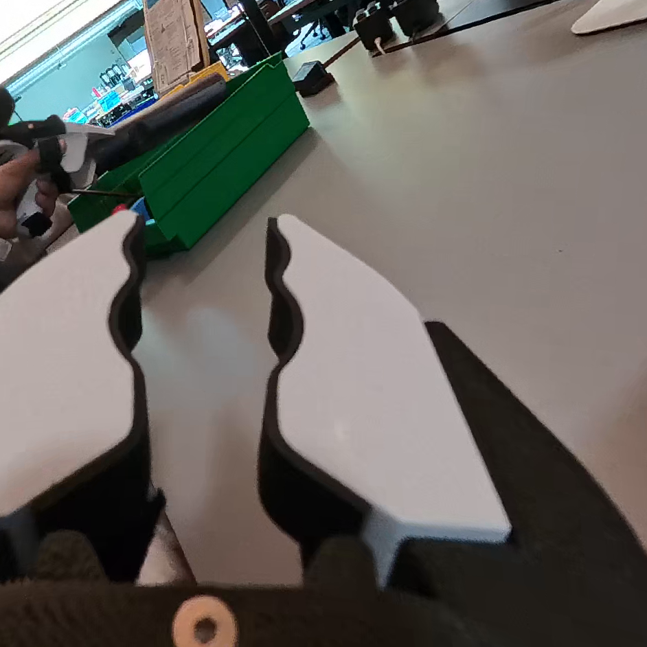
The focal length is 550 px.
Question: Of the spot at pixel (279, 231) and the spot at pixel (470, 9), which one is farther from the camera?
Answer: The spot at pixel (470, 9).

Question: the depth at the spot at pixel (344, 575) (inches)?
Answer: 2.5 in.

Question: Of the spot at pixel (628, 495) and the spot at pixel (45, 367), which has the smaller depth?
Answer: The spot at pixel (45, 367).

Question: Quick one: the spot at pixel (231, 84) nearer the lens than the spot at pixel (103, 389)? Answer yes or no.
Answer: No.

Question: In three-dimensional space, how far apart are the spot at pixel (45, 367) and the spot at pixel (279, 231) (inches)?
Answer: 2.3 in.

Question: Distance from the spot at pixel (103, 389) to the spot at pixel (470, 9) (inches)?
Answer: 32.7 in.

